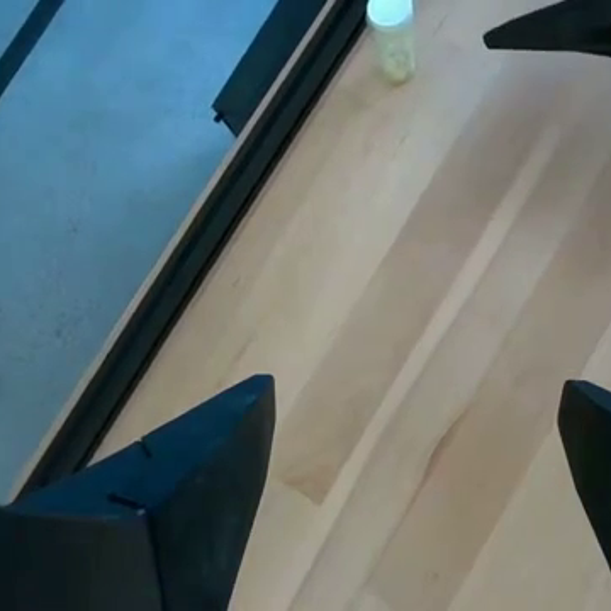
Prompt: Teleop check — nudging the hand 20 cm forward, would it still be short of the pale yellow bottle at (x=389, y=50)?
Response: Yep.

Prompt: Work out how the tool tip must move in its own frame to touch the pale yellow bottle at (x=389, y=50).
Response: 0.1 cm to the right, 9.3 cm up, 28.9 cm forward.

